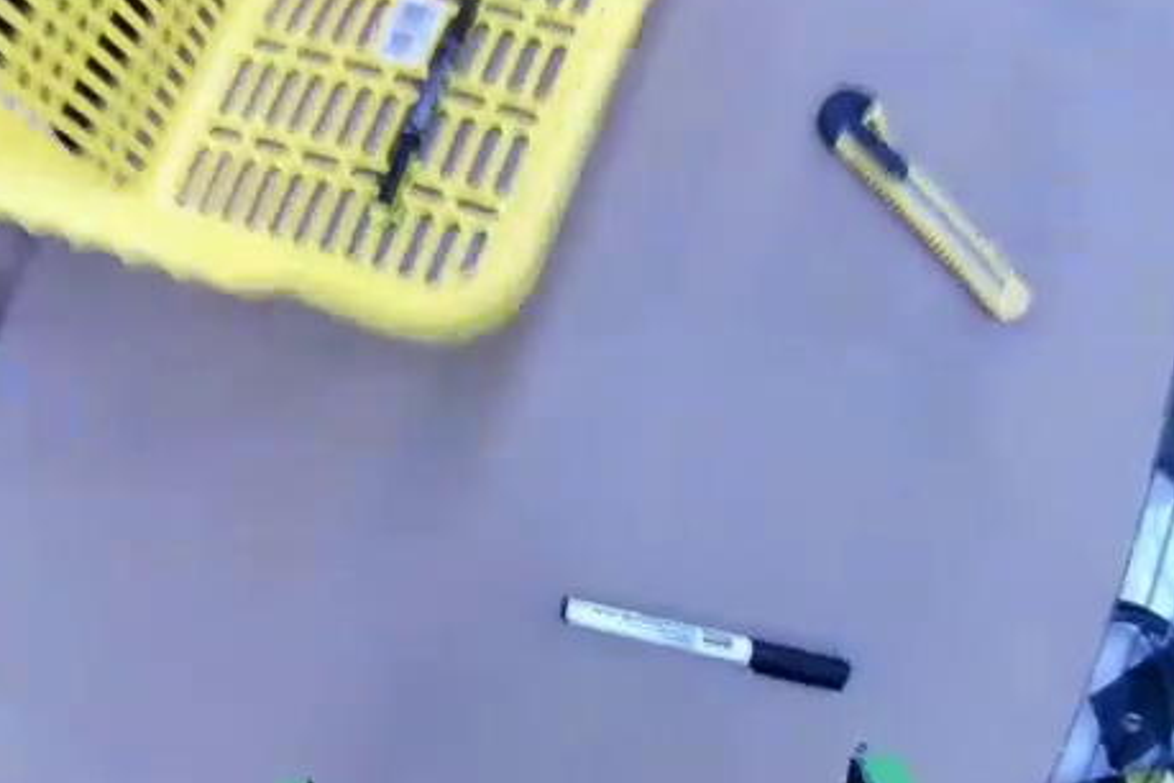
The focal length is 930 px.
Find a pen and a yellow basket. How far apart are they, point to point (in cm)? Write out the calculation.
Pen: at (773, 658), depth ≈ 41.3 cm
Yellow basket: at (164, 75), depth ≈ 39.1 cm
Difference across the image ≈ 40.4 cm
Depth difference = 41.3 − 39.1 = 2.2 cm
Straight-line distance = √(difference across the image² + depth difference²) = √(40.4² + 2.2²) = 40.5 cm
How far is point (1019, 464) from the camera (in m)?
0.42
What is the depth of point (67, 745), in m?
0.42
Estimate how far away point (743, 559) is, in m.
0.42
